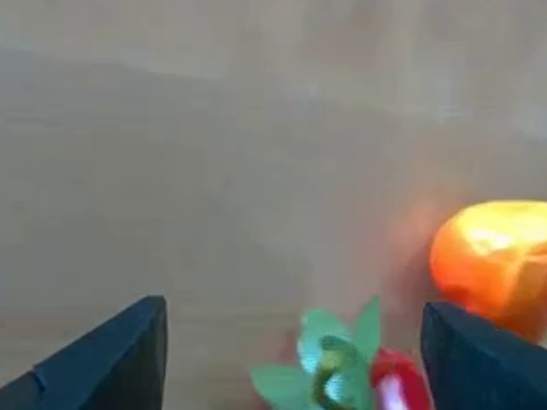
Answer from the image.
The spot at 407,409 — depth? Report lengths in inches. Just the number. 4.3
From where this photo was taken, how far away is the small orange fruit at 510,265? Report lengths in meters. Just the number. 0.120
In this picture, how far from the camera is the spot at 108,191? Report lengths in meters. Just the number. 0.109
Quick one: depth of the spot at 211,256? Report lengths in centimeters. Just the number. 11.9
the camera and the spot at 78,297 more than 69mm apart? Yes.
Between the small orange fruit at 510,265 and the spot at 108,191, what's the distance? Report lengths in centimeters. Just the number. 8.1
